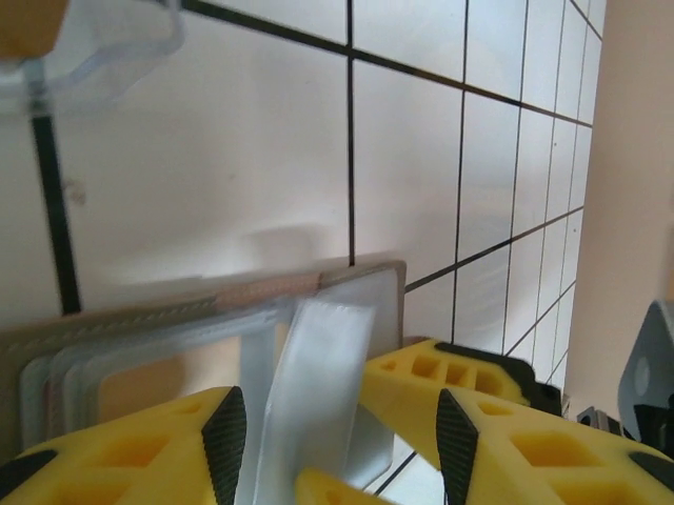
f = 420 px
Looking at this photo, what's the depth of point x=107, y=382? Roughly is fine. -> about 9 cm
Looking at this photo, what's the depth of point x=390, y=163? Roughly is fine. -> about 18 cm
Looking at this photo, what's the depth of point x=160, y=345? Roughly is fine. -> about 9 cm
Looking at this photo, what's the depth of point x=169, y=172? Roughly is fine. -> about 10 cm
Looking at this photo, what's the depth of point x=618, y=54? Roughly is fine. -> about 53 cm
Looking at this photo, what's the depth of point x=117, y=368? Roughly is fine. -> about 9 cm
